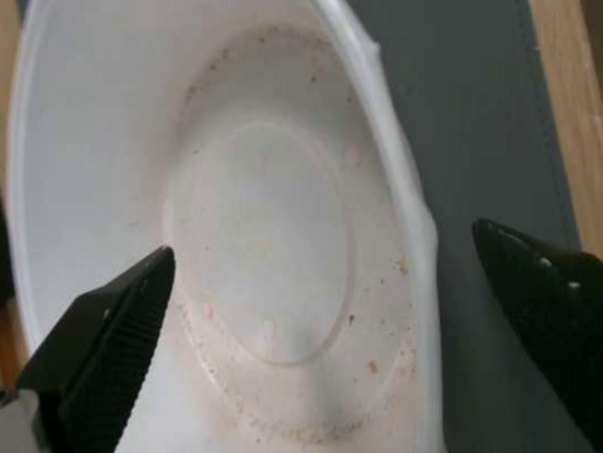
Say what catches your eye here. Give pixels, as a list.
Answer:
- container [261,239]

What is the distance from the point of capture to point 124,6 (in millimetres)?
192

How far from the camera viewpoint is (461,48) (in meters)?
0.174

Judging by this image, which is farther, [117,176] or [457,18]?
[117,176]

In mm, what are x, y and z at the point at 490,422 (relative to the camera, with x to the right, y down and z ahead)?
(99, 77, 198)

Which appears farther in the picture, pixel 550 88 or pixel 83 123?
pixel 83 123

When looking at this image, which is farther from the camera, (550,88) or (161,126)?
(161,126)

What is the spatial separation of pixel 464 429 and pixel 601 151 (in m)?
0.123

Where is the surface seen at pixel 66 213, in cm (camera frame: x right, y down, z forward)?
(-14.2, -0.6, 21.6)

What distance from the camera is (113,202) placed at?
23.4 cm

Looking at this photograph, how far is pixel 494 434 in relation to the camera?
0.198 meters

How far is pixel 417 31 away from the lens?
183mm

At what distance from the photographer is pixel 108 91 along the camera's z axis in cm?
21.4

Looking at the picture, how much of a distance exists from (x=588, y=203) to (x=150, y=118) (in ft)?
0.775

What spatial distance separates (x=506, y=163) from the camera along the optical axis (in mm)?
174

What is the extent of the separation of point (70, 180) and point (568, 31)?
0.862ft

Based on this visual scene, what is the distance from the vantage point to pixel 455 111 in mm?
181

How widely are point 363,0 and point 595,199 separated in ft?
0.419
